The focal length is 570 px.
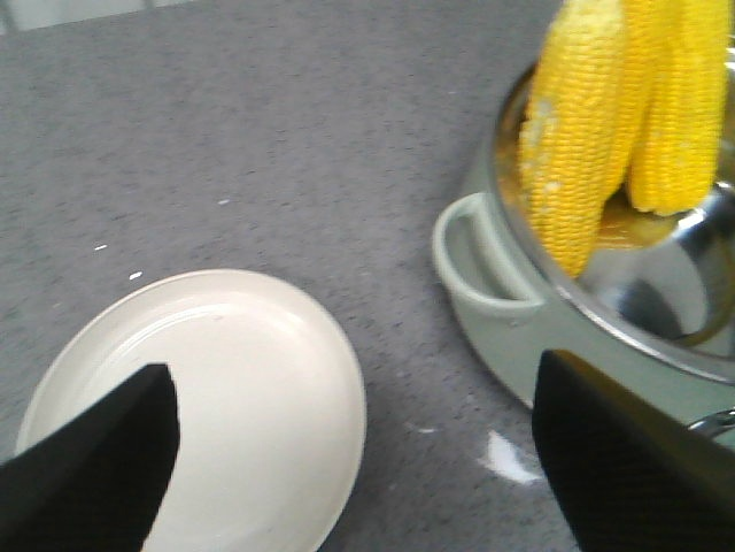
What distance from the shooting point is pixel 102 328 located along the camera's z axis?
36.6cm

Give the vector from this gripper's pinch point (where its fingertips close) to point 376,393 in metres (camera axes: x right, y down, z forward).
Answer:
(0.014, 0.063, 0.253)

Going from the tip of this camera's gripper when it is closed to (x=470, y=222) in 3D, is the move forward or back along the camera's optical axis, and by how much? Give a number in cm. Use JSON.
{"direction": "forward", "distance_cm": 19.3}

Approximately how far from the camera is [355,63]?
1.771 feet

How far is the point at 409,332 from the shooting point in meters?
0.396

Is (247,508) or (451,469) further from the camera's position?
(451,469)

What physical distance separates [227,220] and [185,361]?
0.390 ft

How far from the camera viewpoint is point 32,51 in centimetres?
53.8

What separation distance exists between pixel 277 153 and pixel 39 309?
8.36 inches

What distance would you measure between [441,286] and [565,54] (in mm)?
181

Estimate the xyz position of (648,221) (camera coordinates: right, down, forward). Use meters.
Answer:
(0.202, -0.021, 0.395)

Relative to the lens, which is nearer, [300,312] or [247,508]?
[247,508]

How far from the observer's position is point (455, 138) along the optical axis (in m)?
0.492

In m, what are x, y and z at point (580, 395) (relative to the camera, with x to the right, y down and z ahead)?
(0.039, 0.025, 0.100)

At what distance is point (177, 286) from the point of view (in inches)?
15.15

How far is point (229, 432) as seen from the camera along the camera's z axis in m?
0.348

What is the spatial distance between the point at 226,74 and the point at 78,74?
13.3 cm

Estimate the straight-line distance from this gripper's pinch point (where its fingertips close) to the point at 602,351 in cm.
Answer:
19.5

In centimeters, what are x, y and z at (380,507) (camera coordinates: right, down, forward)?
(1.6, 15.0, 33.7)

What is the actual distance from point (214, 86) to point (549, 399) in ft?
1.552

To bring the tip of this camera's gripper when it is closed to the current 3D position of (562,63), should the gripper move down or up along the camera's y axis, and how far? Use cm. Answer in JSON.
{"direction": "up", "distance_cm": 12.7}

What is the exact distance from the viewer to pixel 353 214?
1.471ft

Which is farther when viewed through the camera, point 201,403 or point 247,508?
point 201,403

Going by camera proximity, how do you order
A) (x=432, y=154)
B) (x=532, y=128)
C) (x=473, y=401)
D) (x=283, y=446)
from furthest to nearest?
(x=432, y=154), (x=473, y=401), (x=283, y=446), (x=532, y=128)

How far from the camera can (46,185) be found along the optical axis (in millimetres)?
456

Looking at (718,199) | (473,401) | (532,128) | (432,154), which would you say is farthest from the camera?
(432,154)

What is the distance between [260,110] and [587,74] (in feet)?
0.974
